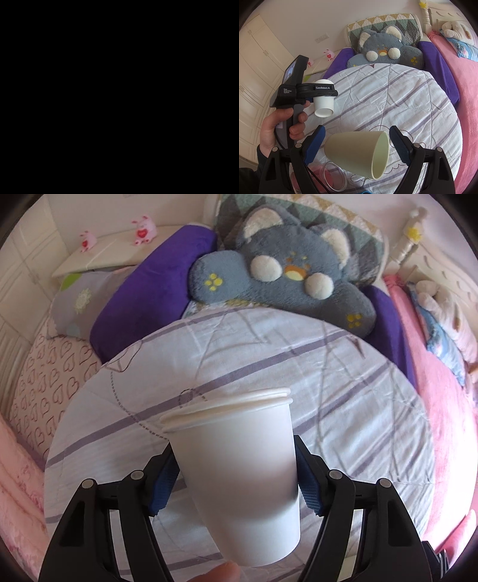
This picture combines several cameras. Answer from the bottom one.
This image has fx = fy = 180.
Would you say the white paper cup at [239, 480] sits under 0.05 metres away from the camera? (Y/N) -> N
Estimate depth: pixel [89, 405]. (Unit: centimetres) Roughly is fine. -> It's 13 centimetres away.
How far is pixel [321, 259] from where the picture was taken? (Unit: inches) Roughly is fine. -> The camera is 17 inches from pixel [321, 259].
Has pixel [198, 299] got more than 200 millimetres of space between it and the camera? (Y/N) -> Y
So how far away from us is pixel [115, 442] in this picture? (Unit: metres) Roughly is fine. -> The camera is 0.12 metres from pixel [115, 442].
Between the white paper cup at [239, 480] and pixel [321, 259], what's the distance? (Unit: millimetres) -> Straight line: 635 millimetres.
